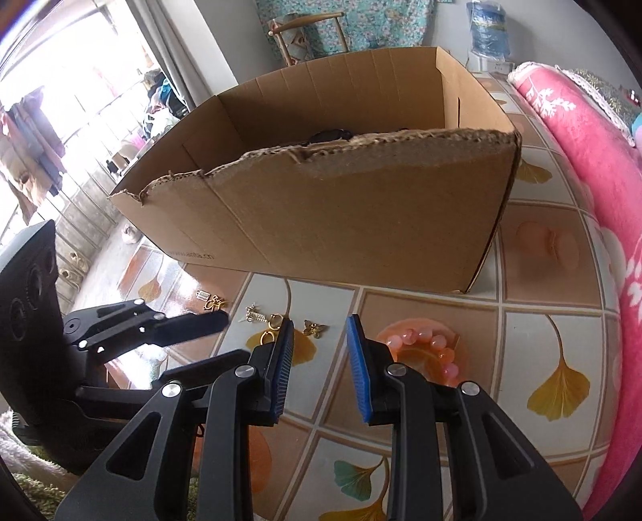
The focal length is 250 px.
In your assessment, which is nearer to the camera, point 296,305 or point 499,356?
point 499,356

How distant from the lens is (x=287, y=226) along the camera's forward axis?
135 mm

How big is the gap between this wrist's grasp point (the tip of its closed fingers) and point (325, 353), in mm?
31

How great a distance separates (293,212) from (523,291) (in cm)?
15.9

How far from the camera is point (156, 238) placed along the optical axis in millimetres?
211

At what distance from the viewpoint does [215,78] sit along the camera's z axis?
1179 mm

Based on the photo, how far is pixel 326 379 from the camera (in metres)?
0.142

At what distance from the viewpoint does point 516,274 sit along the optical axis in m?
0.132

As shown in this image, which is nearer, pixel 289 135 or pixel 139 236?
pixel 289 135

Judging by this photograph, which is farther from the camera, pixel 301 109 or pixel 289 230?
pixel 301 109

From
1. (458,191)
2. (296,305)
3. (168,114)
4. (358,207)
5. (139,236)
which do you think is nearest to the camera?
(458,191)

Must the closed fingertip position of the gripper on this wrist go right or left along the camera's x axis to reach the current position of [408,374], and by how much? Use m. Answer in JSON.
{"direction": "right", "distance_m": 0.030}

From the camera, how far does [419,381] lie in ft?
0.233

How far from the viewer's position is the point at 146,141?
1149mm

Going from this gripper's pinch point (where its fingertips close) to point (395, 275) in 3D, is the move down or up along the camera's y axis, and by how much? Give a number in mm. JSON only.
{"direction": "up", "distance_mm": 30}

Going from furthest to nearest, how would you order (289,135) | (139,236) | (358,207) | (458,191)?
1. (139,236)
2. (289,135)
3. (358,207)
4. (458,191)

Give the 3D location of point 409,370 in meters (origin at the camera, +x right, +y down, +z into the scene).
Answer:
(0.032, 0.037, 0.077)

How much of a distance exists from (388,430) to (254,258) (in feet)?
0.495

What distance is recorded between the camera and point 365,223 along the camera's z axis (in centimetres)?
11.5

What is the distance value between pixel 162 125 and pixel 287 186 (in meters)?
1.581

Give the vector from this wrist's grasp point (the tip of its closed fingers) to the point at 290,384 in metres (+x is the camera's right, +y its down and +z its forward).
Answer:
(-0.020, 0.041, 0.018)

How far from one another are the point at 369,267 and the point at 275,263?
0.071 meters

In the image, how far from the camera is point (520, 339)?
4.35 inches

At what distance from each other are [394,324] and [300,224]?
8.5 centimetres

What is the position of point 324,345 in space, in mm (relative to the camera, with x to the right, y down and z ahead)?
(4, 52, 156)

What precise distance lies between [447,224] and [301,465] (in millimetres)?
156

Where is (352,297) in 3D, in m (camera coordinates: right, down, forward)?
(0.023, 0.022, 0.169)
